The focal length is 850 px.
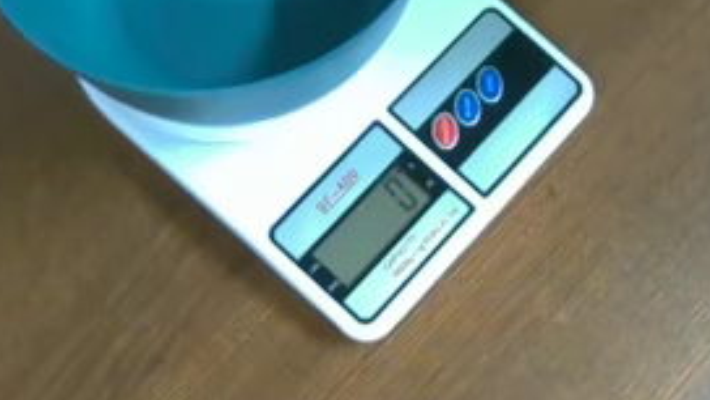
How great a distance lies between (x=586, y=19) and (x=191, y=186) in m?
0.197

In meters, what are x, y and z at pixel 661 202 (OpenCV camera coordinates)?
(0.133, 0.002, 0.369)

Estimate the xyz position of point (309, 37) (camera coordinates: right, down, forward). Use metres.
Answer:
(-0.019, -0.066, 0.358)

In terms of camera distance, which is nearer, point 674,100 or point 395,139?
point 395,139

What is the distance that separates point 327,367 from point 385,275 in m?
0.045

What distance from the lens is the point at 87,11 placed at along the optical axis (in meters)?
0.355

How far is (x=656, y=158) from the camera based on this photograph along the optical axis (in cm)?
37.7

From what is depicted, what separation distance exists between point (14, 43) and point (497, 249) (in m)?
0.243

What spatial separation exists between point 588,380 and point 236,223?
0.158 meters

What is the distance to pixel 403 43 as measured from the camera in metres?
0.372

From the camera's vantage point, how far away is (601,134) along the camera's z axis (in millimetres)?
381

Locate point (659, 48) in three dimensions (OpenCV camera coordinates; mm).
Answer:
(139, -68, 396)

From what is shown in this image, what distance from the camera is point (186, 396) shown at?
1.127 feet

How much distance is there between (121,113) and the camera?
361 mm

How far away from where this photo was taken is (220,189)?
1.150 ft

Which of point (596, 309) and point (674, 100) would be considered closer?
point (596, 309)

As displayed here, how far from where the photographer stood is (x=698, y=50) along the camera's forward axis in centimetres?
39.5

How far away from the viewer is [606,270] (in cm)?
35.9

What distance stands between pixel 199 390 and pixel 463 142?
0.495ft

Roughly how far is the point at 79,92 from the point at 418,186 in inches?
6.42

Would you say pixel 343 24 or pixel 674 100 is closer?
pixel 343 24
